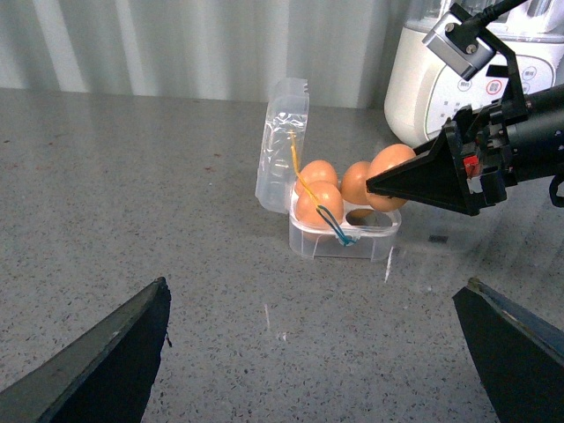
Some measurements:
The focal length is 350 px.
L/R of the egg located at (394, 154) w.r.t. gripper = Right.
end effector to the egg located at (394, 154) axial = 19.5 centimeters.
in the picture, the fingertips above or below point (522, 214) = Below.
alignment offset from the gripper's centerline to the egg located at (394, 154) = Right by 8.3 centimeters, then down by 3.0 centimeters.
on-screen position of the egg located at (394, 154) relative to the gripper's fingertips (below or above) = Above.
